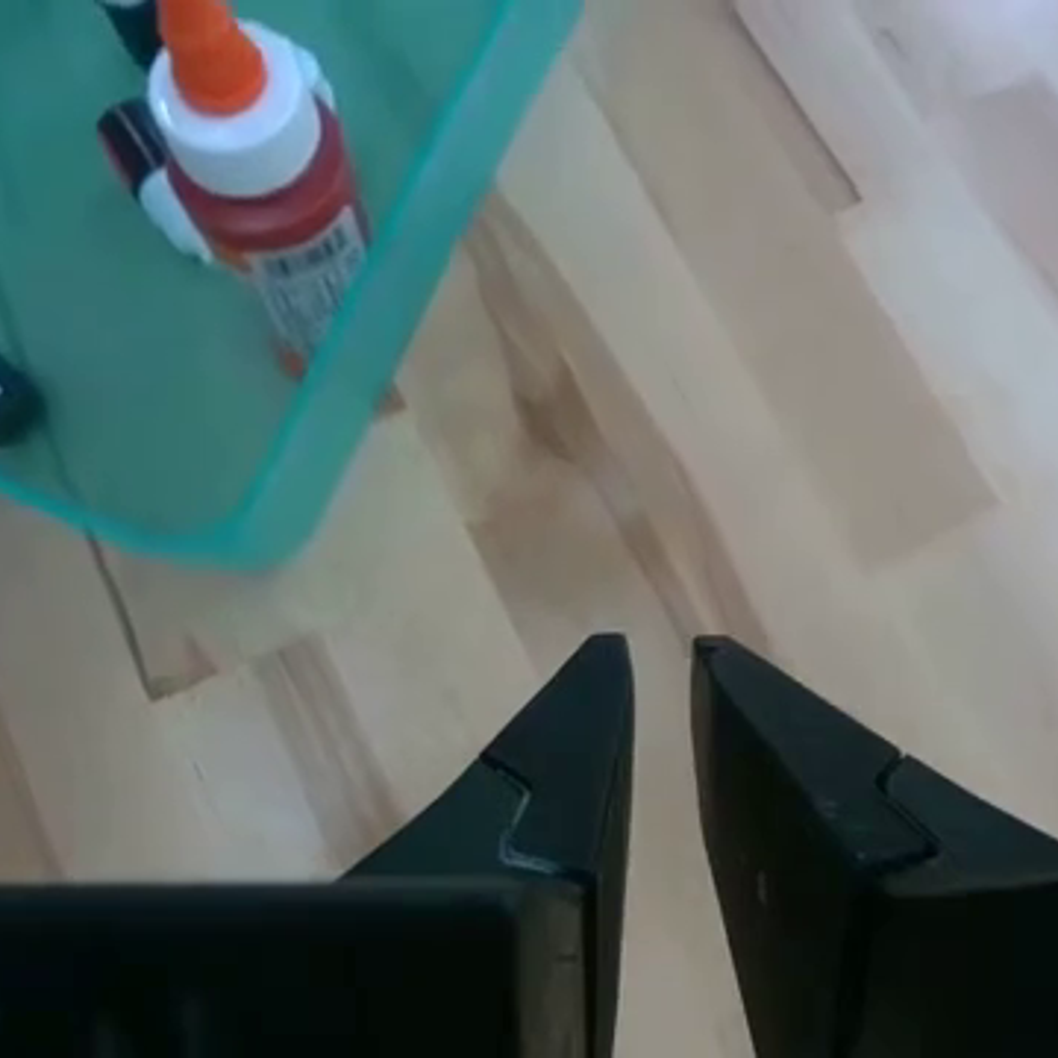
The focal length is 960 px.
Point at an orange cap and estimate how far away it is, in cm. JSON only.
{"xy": [216, 57], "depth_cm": 15.9}
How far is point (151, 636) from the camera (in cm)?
23.9
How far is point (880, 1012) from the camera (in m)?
0.062
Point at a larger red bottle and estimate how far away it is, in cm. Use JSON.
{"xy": [260, 171], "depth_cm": 17.0}
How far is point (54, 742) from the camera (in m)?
0.231
